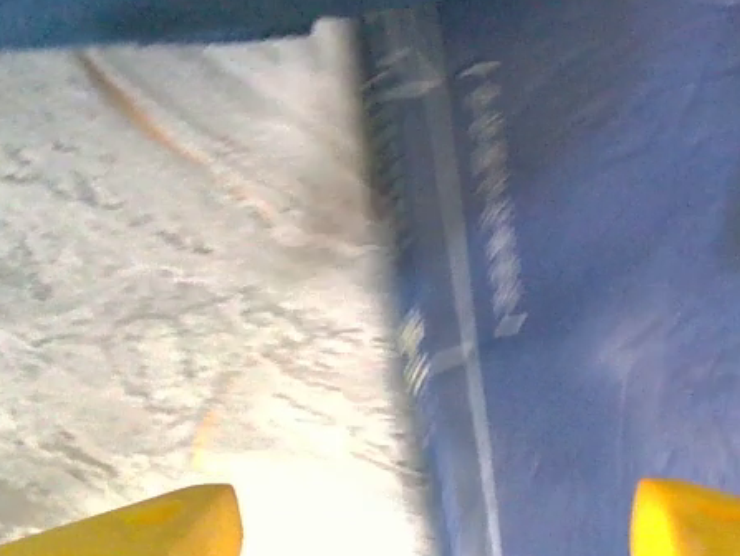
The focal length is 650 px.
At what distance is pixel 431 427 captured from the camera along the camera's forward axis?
12.1 cm

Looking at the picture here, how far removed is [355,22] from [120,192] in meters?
0.05

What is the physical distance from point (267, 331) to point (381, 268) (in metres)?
0.02

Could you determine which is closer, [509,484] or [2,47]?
[2,47]

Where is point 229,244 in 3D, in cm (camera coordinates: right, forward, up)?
(-2.3, 10.8, 0.6)

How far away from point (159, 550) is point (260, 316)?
0.146ft

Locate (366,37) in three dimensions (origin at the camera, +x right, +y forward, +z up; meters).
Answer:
(0.000, 0.107, 0.040)

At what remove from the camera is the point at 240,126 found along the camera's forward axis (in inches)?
4.09

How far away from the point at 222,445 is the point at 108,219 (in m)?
0.04

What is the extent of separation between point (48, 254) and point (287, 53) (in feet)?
0.15

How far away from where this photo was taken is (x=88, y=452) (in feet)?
0.33

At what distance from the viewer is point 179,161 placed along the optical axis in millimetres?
101

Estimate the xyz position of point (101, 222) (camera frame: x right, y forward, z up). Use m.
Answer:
(-0.039, 0.097, 0.008)

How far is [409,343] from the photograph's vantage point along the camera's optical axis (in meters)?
0.12

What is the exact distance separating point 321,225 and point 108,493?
0.178 feet

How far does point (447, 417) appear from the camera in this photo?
0.12 m

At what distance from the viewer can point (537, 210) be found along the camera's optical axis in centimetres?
11.3

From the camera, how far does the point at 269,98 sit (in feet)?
0.34

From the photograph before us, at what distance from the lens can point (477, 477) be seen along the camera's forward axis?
12.3cm
